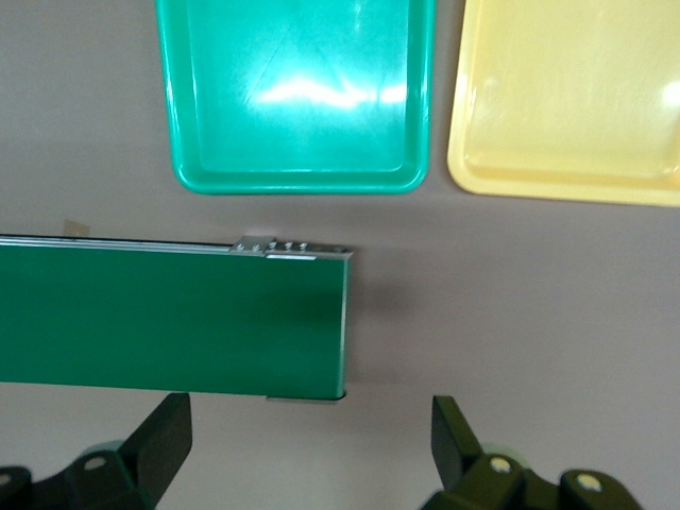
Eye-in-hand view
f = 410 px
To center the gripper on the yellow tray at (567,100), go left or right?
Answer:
Right.
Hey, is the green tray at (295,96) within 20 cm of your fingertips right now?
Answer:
No.
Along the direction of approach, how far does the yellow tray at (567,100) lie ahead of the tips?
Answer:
About 25.7 cm.
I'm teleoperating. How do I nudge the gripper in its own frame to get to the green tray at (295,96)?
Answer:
Left 3.3 cm / up 19.0 cm / forward 26.8 cm.
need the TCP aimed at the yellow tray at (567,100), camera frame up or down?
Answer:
Up.
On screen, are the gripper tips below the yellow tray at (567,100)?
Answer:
Yes.
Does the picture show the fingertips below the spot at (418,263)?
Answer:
Yes.
